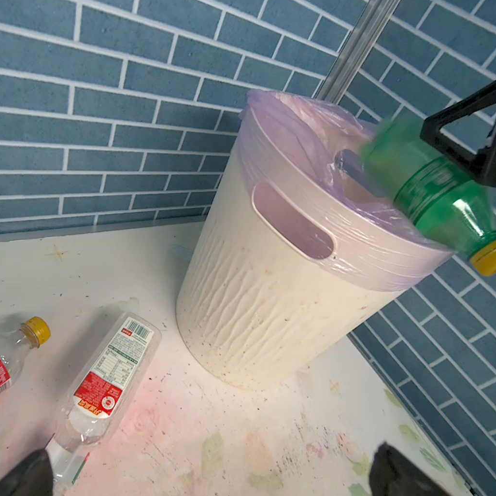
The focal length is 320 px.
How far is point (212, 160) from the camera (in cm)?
62.5
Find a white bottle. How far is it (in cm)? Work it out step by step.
Location: (111, 375)
Edge pixels: (72, 385), (124, 411)
Size in the image = sqrt((124 - 72)^2 + (411 - 385)^2) = 58 px
True size ≈ 6.0 cm
Depth = focal length * true size / size in the image = 320 * 6.0 / 58 = 33.1 cm
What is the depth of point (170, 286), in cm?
53.7
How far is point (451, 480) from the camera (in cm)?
52.3
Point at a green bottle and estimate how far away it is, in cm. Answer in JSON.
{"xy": [436, 192], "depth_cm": 24.6}
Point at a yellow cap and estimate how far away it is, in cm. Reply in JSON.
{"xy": [490, 261], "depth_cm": 23.2}
